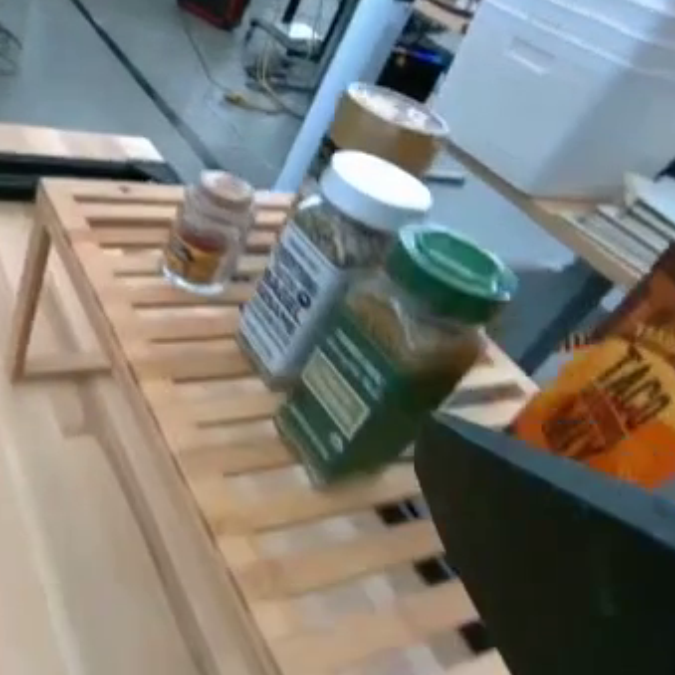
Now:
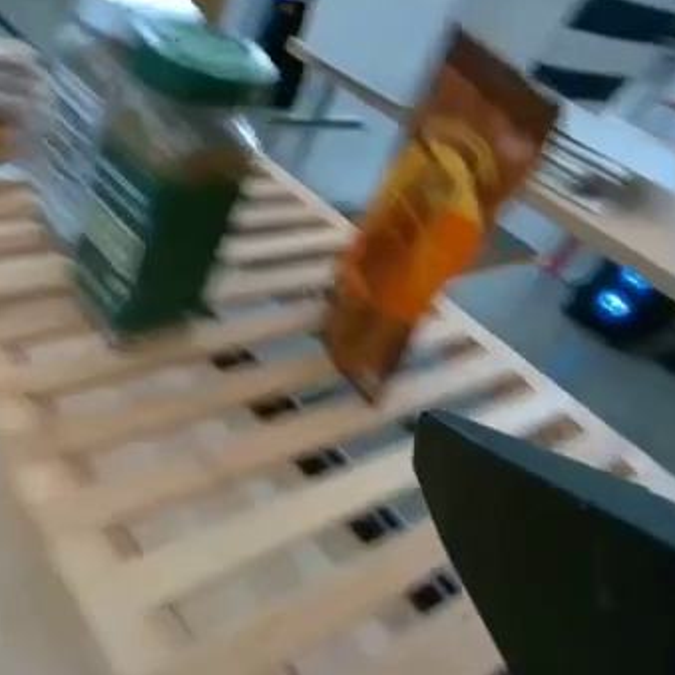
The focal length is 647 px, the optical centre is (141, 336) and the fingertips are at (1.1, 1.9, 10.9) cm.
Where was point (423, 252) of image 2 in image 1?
[628, 453]
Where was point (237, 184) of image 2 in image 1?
[463, 372]
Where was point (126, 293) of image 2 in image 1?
[340, 446]
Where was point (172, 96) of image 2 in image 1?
[423, 301]
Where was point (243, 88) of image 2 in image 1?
[487, 304]
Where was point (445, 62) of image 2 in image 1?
[656, 267]
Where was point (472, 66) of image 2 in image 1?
out of view
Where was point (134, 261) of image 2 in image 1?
[354, 422]
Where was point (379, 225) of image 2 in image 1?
[571, 404]
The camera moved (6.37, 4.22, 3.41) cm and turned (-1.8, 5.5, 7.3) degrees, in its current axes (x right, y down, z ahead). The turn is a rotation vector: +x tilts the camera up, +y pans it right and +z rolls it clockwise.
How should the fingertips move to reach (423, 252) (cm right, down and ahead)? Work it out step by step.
In image 1: (628, 453)
Lens distortion: small
With the camera's turn undone = (628, 453) rotated by (1.8, -5.5, -7.3) degrees = (544, 371)
Parallax in x = 544 - 423 = 121 px
Pixels from centre = 544 - 141 = 403 px
Depth = (focal length · move right - pixels from centre · move ahead) / parallax = (647 · 6.37 - 403 · 3.41) / 121 = (4121.39 - 1374.23) / 121 = 2747.16 / 121 = 22.7 cm
Right of the camera = (x - centre x) · depth / focal length = (423 - 141) · 22.7 / 647 = 9.9 cm
Down from the camera = (y - centre y) · depth / focal length = (252 - 336) · 22.7 / 647 = -2.9 cm
Offset = (right, down, depth) - fingertips = (9.9, -2.9, 22.7) - (1.1, 1.9, 10.9) = (8.8, -4.8, 11.8) cm
Between the fingers? no
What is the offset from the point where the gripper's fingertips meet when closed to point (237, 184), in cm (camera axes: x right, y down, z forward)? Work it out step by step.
In image 1: (463, 372)
Lens distortion: small
With the camera's turn undone = (463, 372) rotated by (1.8, -5.5, -7.3) degrees = (389, 315)
Parallax in x = 389 - 237 = 152 px
Pixels from centre = 389 - 141 = 248 px
Depth = (focal length · move right - pixels from centre · move ahead) / parallax = (647 · 6.37 - 248 · 3.41) / 152 = (4121.39 - 845.68) / 152 = 3275.71 / 152 = 21.6 cm
Right of the camera = (x - centre x) · depth / focal length = (237 - 141) · 21.6 / 647 = 3.2 cm
Down from the camera = (y - centre y) · depth / focal length = (184 - 336) · 21.6 / 647 = -5.1 cm
Offset = (right, down, depth) - fingertips = (3.2, -5.1, 21.6) - (1.1, 1.9, 10.9) = (2.1, -7.0, 10.7) cm
Between the fingers? no
